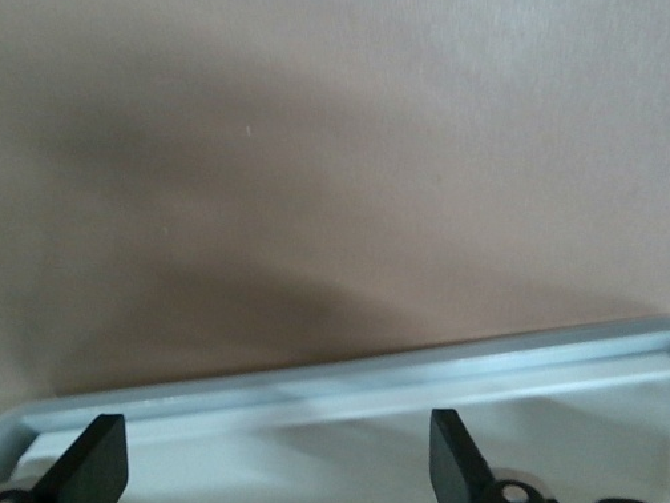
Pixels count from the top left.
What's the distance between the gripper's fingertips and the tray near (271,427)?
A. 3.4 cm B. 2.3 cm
B
